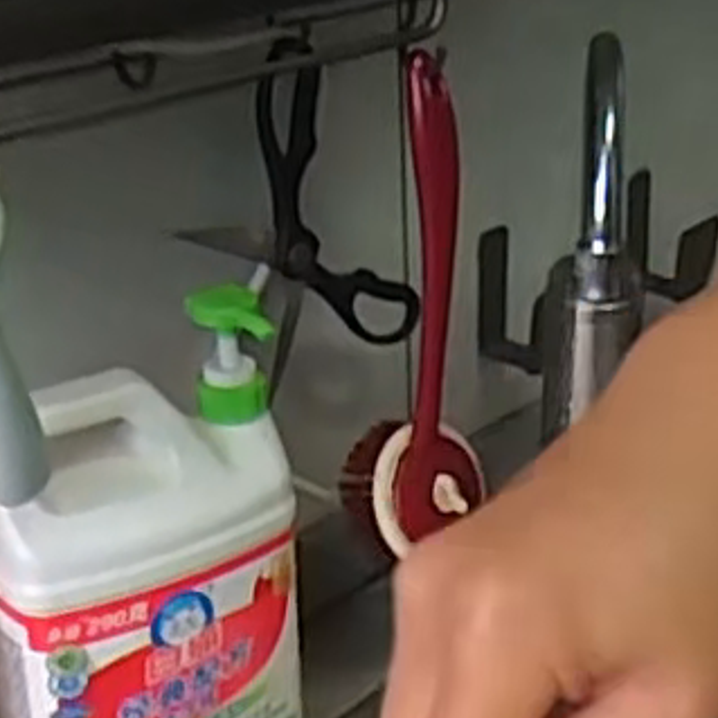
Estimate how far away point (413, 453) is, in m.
0.67
